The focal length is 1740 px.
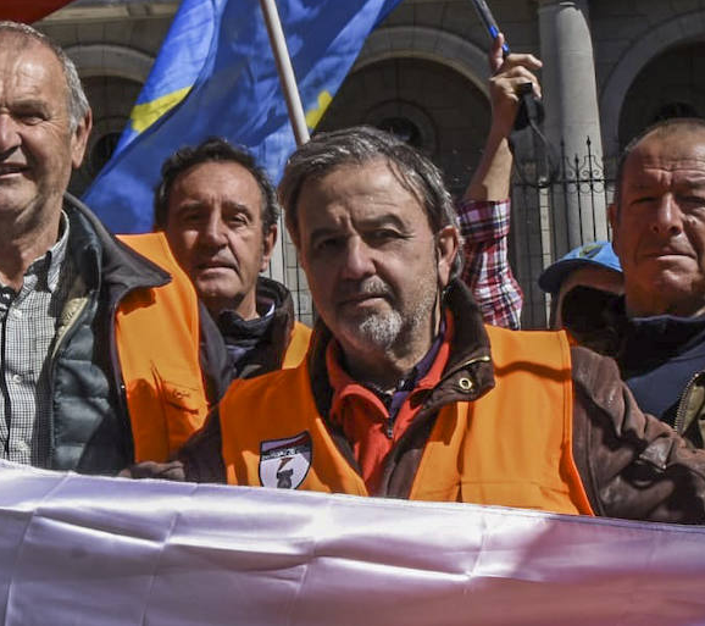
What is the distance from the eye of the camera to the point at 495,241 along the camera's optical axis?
5.18 metres

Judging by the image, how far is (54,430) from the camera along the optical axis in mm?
3606

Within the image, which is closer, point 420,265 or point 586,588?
point 586,588

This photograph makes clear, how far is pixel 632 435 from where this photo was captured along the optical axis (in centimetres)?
307

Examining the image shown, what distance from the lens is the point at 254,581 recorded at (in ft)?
9.08

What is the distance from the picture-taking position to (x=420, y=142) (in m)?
29.4

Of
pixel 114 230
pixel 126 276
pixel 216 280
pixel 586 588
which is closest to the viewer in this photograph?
pixel 586 588

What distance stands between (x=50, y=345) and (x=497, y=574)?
1335mm

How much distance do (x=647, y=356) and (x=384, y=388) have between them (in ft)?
2.92

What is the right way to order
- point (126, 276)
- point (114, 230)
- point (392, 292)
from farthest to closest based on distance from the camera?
point (114, 230)
point (126, 276)
point (392, 292)

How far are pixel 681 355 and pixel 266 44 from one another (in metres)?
3.62

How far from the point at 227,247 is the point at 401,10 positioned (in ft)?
76.8

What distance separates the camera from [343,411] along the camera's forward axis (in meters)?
3.19

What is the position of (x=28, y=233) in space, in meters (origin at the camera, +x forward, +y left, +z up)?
(3.70, 0.67, 0.16)

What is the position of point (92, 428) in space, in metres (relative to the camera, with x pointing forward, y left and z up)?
(3.62, 0.53, -0.24)

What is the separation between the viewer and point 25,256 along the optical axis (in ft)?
12.2

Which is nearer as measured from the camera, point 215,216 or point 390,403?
point 390,403

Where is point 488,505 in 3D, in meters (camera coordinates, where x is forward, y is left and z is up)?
(2.88, -0.23, -0.32)

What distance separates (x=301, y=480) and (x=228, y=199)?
1.92 m

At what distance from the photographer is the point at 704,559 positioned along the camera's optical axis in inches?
104

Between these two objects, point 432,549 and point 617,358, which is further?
point 617,358

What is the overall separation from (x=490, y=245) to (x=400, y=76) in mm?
24912

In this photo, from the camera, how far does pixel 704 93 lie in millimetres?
30227
